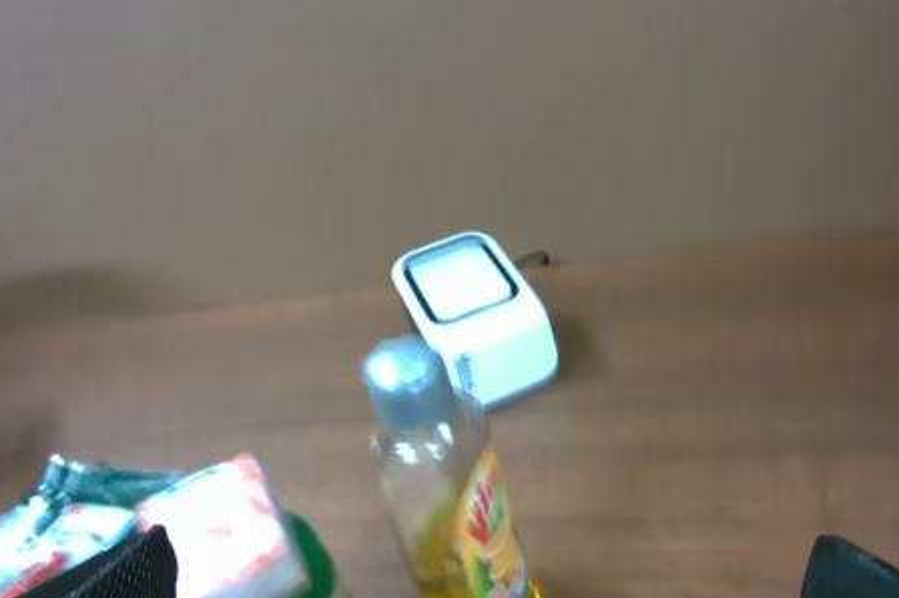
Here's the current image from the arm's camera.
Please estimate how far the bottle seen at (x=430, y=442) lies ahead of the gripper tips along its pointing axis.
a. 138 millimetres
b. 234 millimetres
a
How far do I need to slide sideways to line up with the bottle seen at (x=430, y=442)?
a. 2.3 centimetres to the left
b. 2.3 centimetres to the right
a
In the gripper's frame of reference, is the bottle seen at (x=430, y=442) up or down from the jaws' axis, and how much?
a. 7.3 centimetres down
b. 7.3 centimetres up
a
